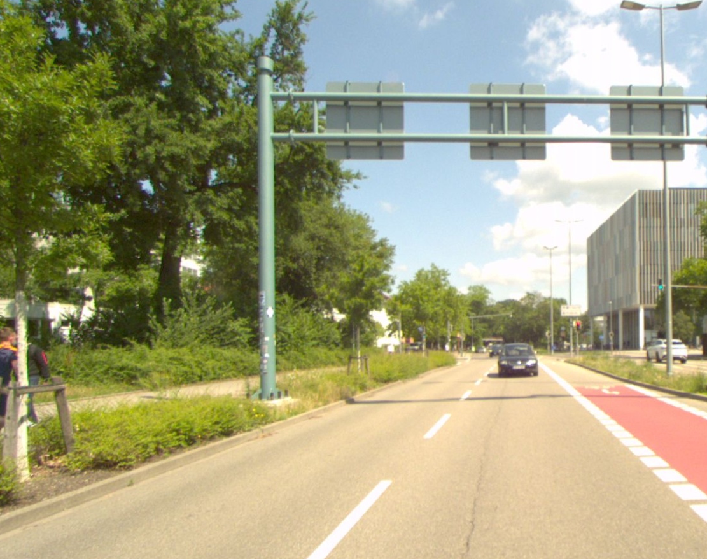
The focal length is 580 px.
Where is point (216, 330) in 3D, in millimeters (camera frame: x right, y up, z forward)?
(-5021, -2125, 25021)

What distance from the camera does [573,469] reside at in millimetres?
6703

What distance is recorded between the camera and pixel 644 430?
8.90m

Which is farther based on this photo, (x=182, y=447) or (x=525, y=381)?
(x=525, y=381)

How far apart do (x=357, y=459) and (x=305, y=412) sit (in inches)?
200

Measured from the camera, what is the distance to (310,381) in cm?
1580

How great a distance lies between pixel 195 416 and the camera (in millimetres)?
9639

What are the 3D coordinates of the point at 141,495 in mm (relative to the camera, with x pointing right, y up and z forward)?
(-2381, -2574, 7467)

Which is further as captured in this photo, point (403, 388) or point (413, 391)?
point (403, 388)

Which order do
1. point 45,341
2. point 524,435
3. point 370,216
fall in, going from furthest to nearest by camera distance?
point 370,216 → point 45,341 → point 524,435

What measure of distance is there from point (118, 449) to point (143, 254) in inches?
902

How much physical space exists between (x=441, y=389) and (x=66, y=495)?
47.2ft

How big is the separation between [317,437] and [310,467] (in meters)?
2.76

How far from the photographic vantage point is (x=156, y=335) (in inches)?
985

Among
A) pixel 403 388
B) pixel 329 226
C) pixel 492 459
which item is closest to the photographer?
pixel 492 459

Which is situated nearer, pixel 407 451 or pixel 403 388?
pixel 407 451

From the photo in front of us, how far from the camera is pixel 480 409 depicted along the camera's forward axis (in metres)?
13.5

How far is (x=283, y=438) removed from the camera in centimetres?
1102

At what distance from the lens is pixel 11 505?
20.7ft

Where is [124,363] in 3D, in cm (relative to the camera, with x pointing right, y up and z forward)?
(-650, -265, 1960)

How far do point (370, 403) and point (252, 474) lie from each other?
8590 millimetres

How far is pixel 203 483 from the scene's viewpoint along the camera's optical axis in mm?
7806

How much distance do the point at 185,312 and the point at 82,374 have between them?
7.23 m
